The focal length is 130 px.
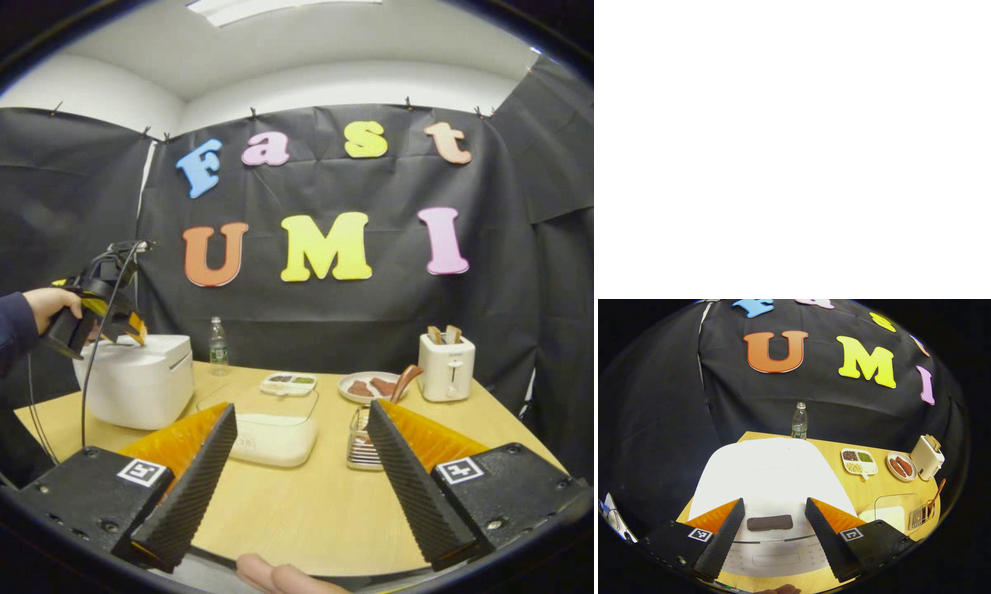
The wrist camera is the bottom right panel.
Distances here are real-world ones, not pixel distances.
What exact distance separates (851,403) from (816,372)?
239 millimetres

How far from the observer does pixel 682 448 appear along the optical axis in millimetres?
508

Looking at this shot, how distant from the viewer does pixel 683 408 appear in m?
0.447

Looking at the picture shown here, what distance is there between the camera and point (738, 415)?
0.659m

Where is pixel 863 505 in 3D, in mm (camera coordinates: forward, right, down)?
(309, 209, 194)

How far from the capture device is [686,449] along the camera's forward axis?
0.537 metres

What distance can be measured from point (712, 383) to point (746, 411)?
0.284 meters

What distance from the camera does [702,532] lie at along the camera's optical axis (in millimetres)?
55

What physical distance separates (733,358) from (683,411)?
401mm

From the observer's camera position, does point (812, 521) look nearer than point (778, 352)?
Yes

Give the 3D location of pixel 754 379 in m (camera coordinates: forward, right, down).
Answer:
(0.537, -0.184, -0.375)

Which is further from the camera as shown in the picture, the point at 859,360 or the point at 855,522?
the point at 859,360

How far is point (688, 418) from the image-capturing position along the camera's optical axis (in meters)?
0.501

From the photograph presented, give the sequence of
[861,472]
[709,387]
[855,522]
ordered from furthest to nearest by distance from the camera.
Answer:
1. [709,387]
2. [861,472]
3. [855,522]

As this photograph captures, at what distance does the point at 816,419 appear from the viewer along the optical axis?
65.2 cm

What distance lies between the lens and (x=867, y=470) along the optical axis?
428 mm

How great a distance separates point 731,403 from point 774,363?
33.7 centimetres

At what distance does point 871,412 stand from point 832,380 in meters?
0.280

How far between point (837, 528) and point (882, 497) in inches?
14.02

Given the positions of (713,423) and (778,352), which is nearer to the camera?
(778,352)

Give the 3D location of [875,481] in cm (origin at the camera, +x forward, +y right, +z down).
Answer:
(38.8, 29.3, 14.0)

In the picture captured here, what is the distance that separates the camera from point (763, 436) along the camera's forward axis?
25.37 inches

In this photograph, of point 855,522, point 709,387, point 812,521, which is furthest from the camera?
point 709,387
